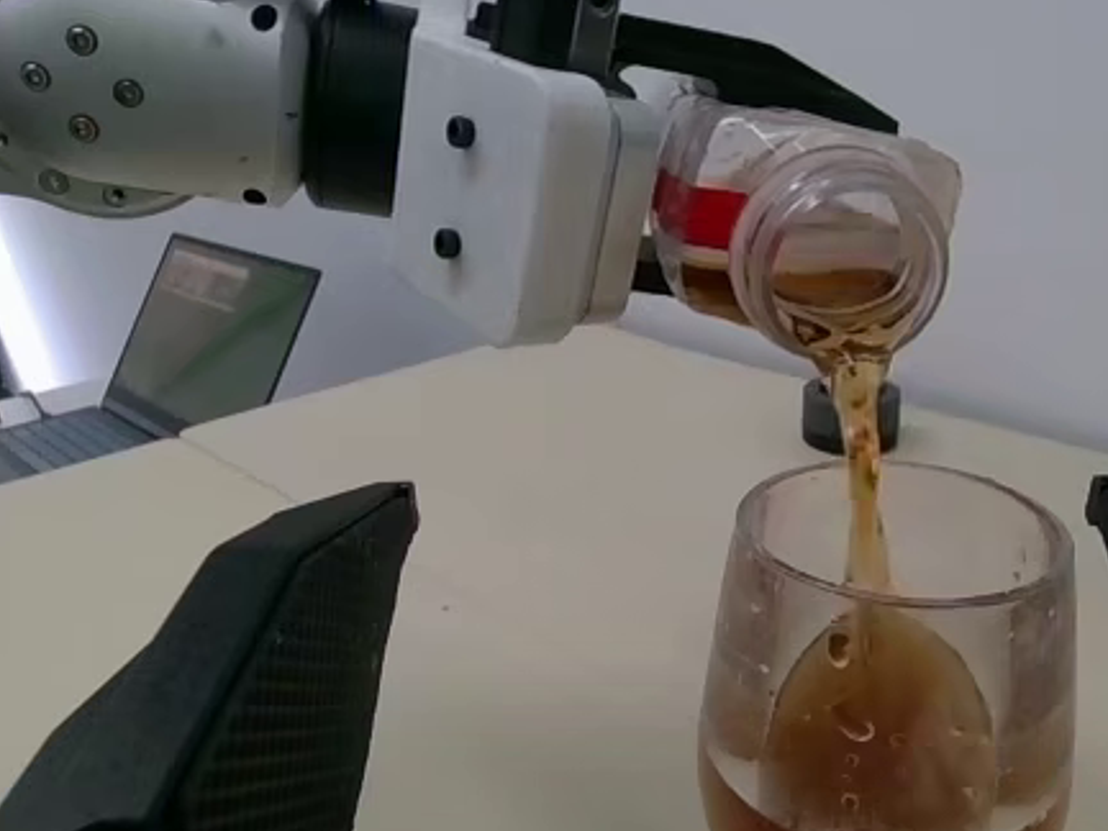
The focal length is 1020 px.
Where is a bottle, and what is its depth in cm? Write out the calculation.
Location: (801, 226)
Edges: (652, 206), (948, 270)
Span in pixels = sqrt((948 - 652)^2 + (270 - 206)^2) = 303 px
Actual span: about 5.3 cm
Depth = focal length * actual span / span in pixels = 1020 * 5.3 / 303 = 17.8 cm
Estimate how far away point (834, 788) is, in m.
0.166
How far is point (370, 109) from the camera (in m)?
0.214
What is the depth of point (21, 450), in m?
0.915
